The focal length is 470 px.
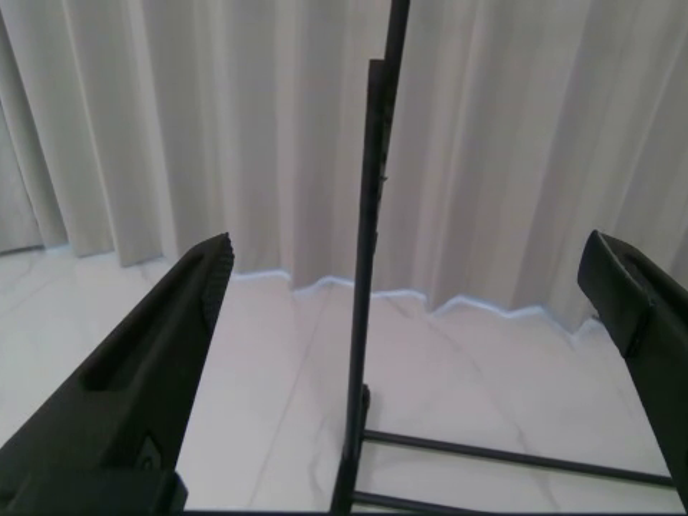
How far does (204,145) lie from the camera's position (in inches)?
51.25

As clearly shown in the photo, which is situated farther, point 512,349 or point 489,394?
point 512,349

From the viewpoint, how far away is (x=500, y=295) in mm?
1364

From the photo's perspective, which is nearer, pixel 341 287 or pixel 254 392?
pixel 254 392

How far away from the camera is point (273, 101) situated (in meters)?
1.21

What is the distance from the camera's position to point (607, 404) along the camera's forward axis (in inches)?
42.62

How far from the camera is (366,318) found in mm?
645

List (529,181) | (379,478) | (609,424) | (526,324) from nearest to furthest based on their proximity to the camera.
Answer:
(379,478)
(609,424)
(529,181)
(526,324)

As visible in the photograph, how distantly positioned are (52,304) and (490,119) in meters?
1.25

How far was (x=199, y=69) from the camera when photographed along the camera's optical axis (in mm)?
1199

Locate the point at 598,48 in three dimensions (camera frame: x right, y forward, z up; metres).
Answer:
(0.578, 1.014, 0.476)

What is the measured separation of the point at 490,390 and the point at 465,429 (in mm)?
150

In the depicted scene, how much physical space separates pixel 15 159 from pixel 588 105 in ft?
5.15

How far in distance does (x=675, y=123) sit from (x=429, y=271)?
71.0 centimetres

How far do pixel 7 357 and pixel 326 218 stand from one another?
842 millimetres

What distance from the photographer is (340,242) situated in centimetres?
139.7

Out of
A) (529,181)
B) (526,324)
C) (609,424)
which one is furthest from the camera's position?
(526,324)

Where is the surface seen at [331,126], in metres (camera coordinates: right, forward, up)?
(-0.029, 1.227, 0.344)

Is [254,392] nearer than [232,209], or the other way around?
[254,392]

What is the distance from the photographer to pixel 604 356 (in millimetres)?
1231

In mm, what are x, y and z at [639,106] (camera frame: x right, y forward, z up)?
(691, 1037, 353)

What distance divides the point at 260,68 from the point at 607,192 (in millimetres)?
931

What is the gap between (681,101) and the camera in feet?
3.36
